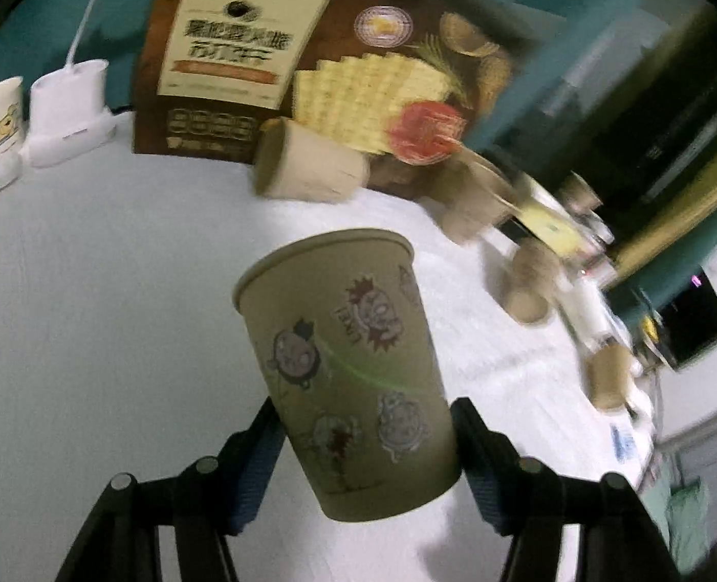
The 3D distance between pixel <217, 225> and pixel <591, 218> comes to 61 cm.
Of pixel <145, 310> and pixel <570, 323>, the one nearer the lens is pixel <145, 310>.
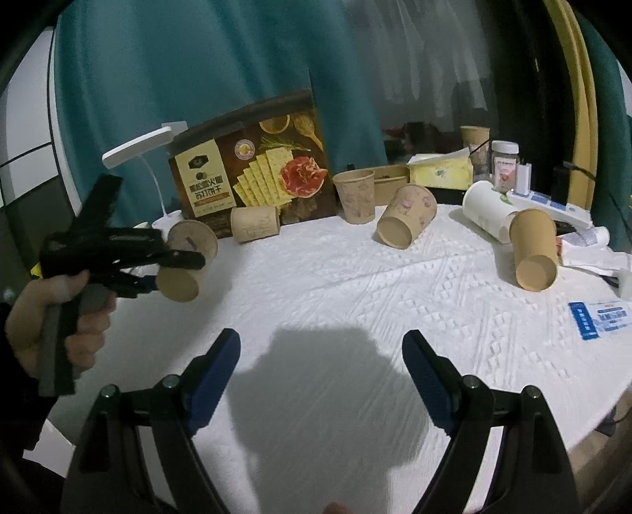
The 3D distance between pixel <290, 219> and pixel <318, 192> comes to 8 cm.
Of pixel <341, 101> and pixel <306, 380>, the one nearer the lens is pixel <306, 380>.
